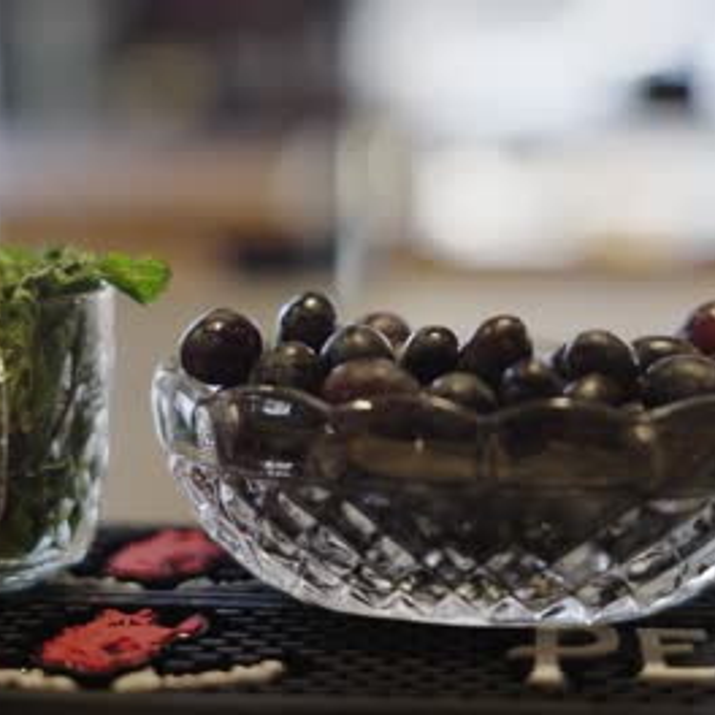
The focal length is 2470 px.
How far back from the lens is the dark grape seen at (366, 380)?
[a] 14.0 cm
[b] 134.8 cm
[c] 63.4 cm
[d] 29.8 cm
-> [c]
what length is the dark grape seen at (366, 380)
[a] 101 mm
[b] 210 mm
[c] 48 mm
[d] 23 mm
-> [d]
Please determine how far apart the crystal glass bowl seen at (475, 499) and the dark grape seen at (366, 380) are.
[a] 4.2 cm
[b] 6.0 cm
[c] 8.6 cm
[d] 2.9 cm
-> [a]
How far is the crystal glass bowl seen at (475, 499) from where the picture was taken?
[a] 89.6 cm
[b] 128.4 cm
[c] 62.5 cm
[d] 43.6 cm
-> [c]
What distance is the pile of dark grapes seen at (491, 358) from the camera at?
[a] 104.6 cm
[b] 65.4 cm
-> [b]
